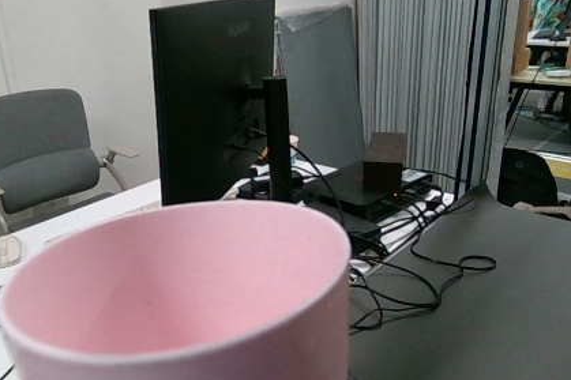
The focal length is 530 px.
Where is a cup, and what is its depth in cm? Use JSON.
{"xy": [184, 368], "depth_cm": 7.7}
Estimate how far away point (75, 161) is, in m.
2.141
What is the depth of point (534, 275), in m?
0.879
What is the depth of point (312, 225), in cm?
12.7
